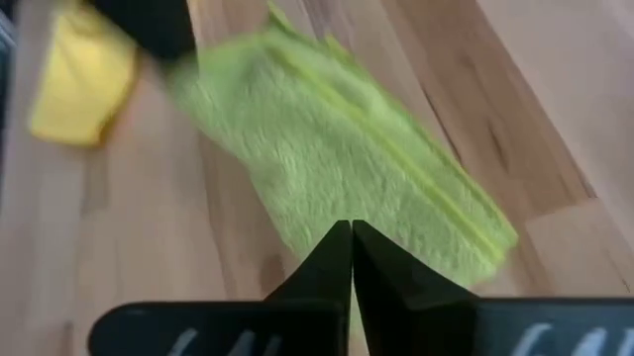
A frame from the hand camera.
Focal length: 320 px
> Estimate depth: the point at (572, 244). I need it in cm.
Its depth is about 12.8 cm.
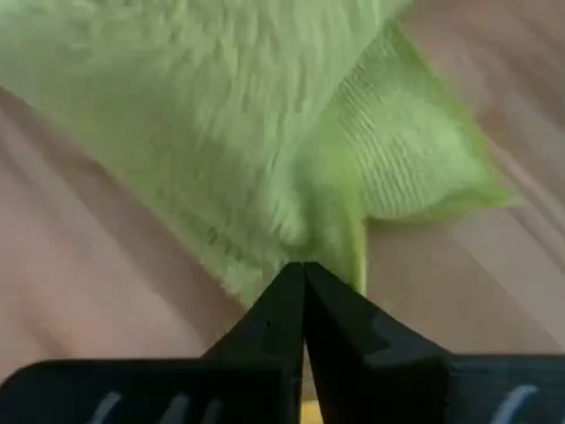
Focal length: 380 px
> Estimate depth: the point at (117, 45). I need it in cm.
Its depth is about 13.0 cm.
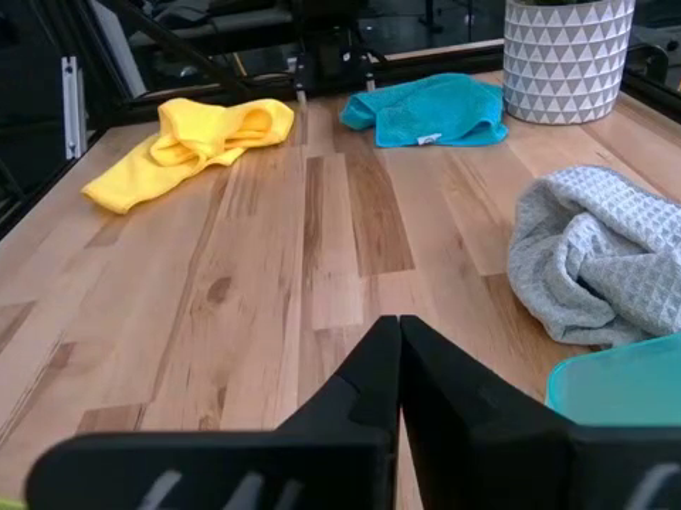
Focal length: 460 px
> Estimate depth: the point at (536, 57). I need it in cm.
Its depth is about 48.8 cm.
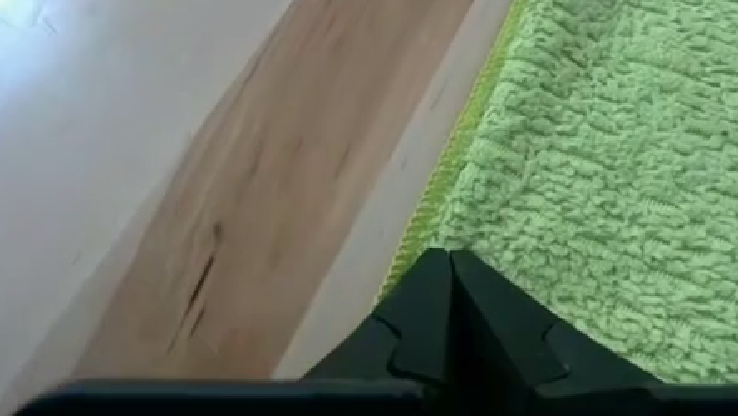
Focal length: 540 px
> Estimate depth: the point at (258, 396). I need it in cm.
Its depth is about 3.5 cm.
